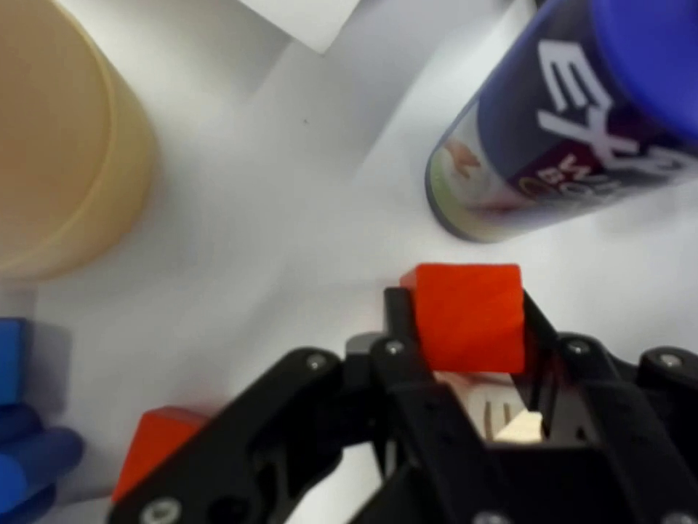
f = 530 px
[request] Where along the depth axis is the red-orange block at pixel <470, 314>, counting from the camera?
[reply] ~148mm.
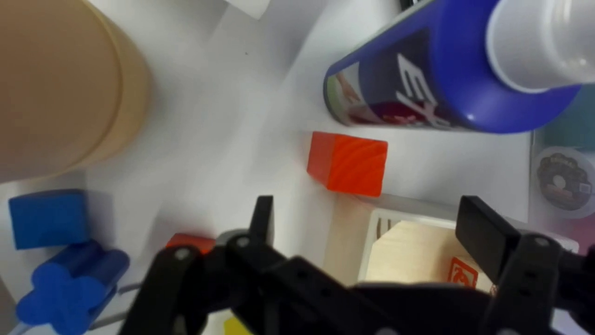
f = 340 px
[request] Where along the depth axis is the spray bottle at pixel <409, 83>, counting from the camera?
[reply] ~112mm.
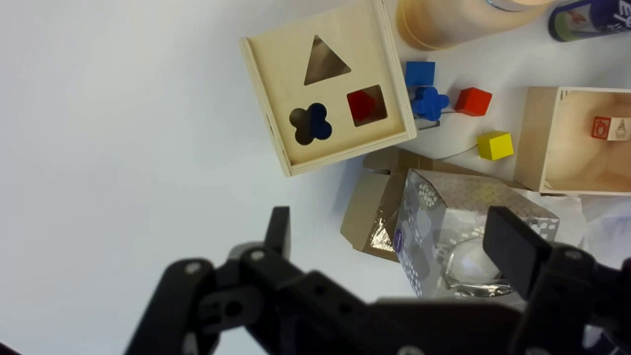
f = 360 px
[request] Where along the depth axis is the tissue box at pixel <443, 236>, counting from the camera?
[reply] ~323mm.
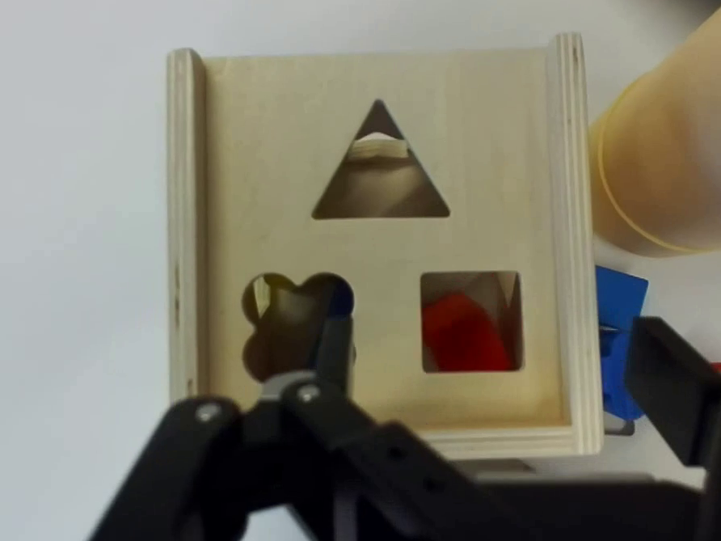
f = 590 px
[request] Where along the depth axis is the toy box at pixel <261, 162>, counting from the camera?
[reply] ~209mm.
